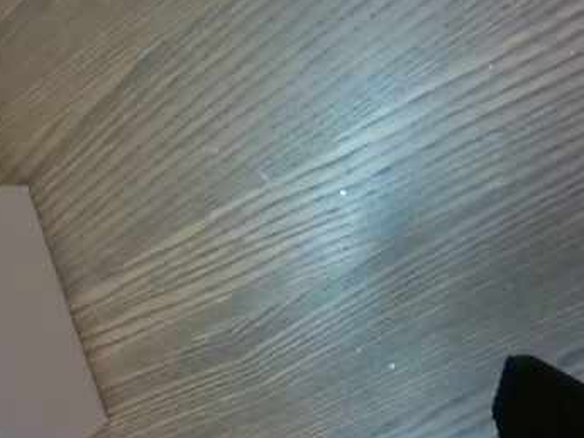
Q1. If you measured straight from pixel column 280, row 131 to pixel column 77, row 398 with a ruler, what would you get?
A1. ~22.8 centimeters.

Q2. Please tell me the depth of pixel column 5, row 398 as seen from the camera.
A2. ~30.9 centimeters.

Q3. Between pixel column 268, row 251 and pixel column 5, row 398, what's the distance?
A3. ~18.0 centimeters.

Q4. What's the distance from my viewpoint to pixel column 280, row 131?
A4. ~35.0 centimeters.

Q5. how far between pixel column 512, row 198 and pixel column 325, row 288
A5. ~11.8 centimeters.

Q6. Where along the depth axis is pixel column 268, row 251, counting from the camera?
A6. ~35.6 centimeters.

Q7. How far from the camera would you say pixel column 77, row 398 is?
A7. ~36.8 centimeters.

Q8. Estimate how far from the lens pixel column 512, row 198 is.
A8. ~32.1 centimeters.

